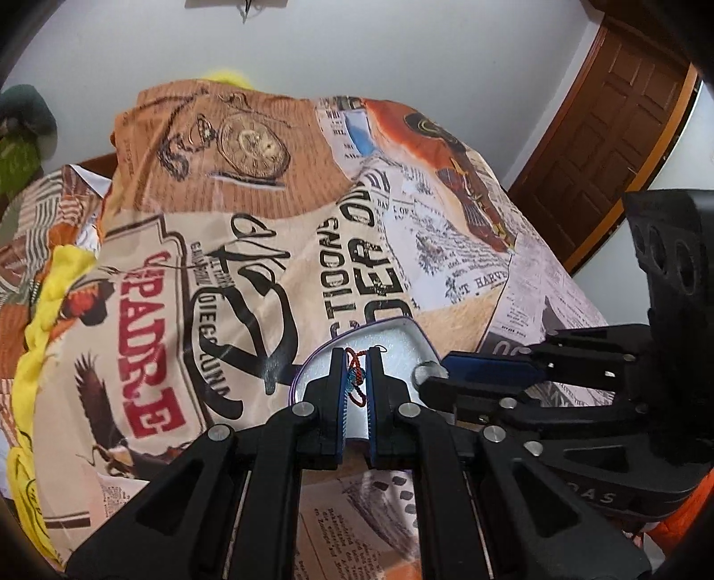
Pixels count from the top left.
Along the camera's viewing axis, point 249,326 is 166mm out.
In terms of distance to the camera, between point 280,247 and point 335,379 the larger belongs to point 280,247.
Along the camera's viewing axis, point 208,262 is 225mm out.
